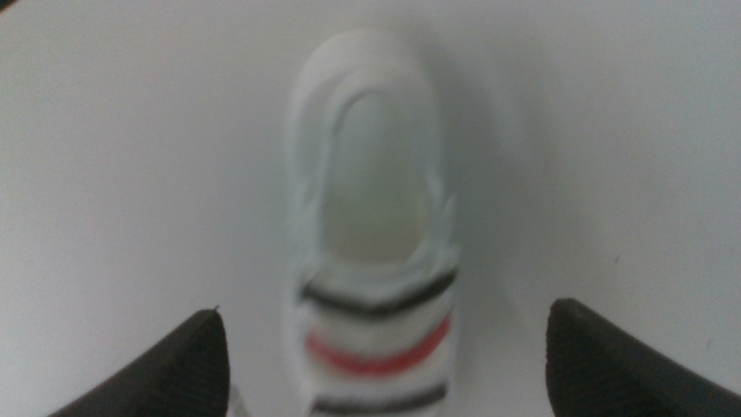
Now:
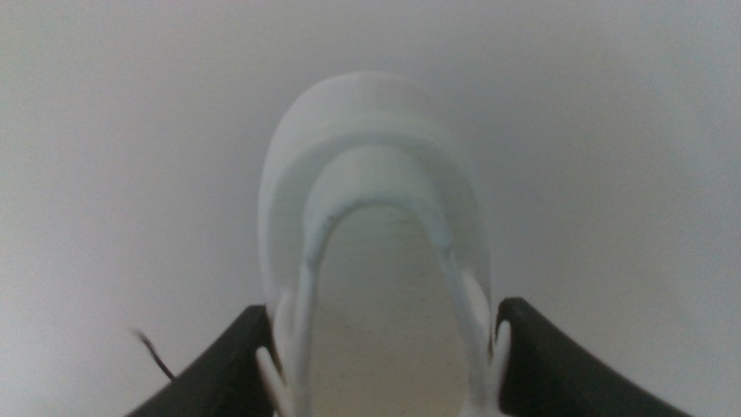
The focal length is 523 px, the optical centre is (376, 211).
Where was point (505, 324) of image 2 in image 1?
on the gripper
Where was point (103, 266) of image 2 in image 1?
hidden
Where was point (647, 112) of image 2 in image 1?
out of view
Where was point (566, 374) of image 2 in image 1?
on the gripper
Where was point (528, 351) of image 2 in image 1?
on the gripper
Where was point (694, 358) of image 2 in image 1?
out of view
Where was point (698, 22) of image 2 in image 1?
out of view
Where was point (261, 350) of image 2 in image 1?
on the gripper
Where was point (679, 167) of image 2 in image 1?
out of view
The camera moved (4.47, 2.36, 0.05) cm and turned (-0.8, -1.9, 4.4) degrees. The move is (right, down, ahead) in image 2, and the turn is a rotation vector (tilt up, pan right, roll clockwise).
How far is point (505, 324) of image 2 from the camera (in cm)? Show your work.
Same point in image 1: it moves with the camera, so can't triangulate
Depth by eye ≈ 10.8 cm
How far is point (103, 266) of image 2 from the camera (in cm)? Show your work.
Same point in image 1: hidden, so can't triangulate
Depth by eye ≈ 18.1 cm
